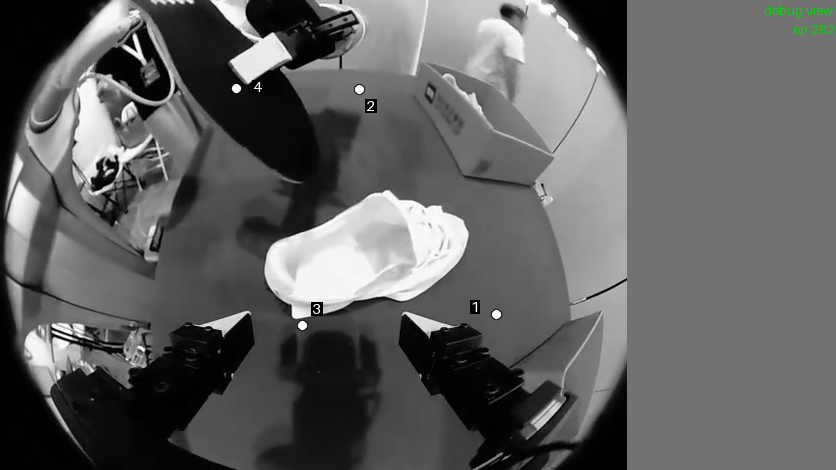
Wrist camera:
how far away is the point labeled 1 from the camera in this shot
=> 0.250m
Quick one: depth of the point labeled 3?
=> 0.264m
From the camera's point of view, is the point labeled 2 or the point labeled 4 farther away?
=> the point labeled 2
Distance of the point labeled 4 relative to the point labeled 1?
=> 0.440m
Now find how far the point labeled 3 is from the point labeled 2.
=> 0.656m
